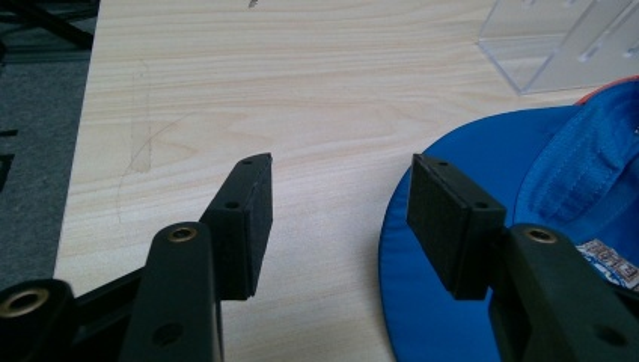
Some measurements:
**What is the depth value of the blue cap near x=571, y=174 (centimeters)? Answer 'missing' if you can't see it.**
15.3 centimeters

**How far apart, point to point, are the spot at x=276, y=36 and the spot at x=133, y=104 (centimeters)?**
11.1 centimeters

